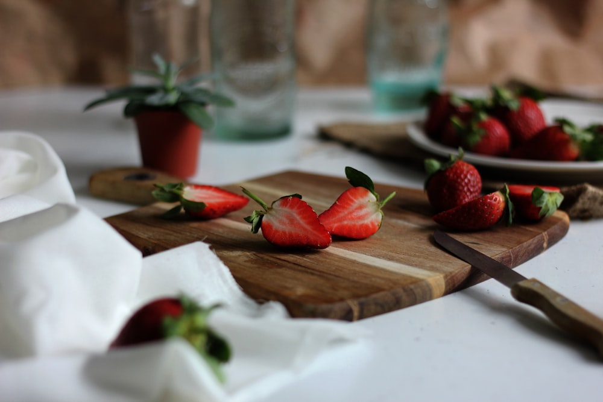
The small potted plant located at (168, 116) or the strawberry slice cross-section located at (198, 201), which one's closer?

The strawberry slice cross-section

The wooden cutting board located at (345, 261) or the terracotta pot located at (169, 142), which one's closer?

The wooden cutting board

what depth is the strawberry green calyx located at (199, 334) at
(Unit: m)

0.407 metres

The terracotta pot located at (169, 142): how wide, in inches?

2.2 inches

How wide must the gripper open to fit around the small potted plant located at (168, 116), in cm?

9.8 centimetres

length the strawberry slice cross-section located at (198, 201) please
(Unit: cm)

5.4 centimetres

